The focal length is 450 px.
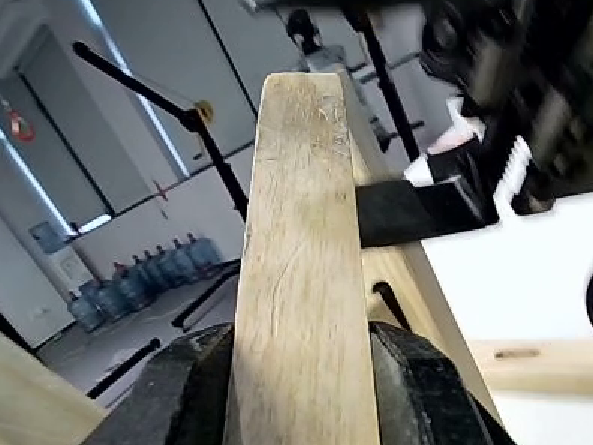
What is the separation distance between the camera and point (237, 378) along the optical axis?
0.272ft

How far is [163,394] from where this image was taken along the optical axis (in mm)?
63

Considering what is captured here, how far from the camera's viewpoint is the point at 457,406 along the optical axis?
61 millimetres

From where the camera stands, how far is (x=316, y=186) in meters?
0.13

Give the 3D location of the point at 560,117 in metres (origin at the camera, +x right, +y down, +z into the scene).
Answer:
(0.068, -0.027, 0.122)

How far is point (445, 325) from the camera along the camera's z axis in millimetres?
195

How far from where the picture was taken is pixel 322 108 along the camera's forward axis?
15.6 cm

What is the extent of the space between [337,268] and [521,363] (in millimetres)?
272

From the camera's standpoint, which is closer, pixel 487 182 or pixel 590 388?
pixel 487 182

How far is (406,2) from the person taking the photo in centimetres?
10.4

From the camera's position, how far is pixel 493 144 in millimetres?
145

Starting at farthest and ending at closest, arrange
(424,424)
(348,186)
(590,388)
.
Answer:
(590,388), (348,186), (424,424)

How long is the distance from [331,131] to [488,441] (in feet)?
0.36

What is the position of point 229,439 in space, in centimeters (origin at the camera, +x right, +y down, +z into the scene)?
(-1.2, 3.7, 7.4)

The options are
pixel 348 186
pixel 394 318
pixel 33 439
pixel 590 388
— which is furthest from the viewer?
pixel 590 388

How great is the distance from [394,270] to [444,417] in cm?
13.1

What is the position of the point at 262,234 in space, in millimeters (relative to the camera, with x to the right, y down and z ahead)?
(-8, 3, 115)

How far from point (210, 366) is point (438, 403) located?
37 millimetres

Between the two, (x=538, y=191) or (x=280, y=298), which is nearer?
(x=280, y=298)

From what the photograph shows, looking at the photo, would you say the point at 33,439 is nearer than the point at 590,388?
Yes

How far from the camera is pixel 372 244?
0.458 feet

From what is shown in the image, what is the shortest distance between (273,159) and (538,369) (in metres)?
0.27

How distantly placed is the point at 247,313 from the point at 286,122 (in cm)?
7.5
